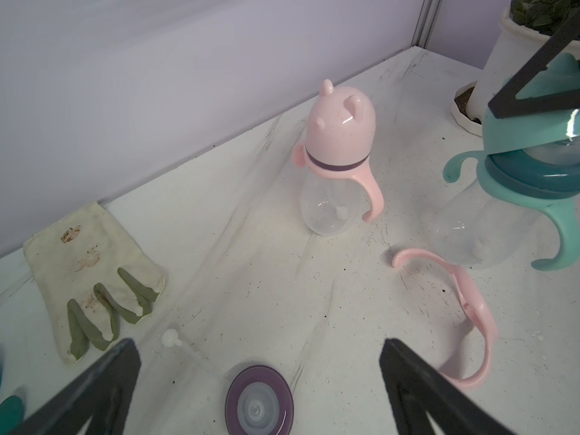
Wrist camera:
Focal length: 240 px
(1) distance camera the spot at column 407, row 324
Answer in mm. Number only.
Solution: 296
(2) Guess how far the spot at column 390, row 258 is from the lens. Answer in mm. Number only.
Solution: 341
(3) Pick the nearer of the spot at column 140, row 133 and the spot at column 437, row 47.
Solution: spot at column 140, row 133
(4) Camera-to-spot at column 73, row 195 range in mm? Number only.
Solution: 400
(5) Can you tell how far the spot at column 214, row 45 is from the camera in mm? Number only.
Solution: 400
